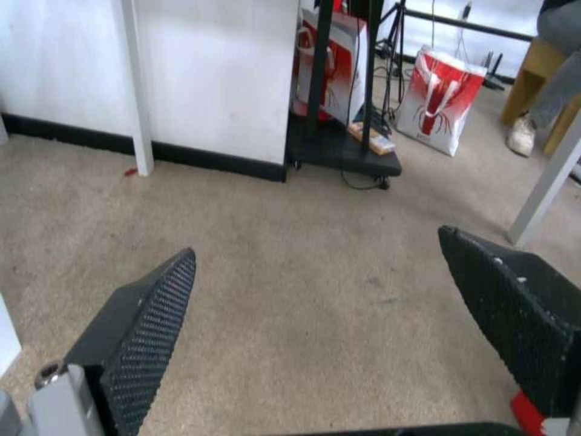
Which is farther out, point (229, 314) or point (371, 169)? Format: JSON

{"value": "point (371, 169)"}

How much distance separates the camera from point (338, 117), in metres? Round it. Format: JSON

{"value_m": 1.15}

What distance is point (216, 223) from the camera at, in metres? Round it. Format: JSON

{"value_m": 0.81}

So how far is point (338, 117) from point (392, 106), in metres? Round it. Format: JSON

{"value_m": 0.82}

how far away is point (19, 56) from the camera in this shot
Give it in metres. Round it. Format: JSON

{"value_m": 0.84}

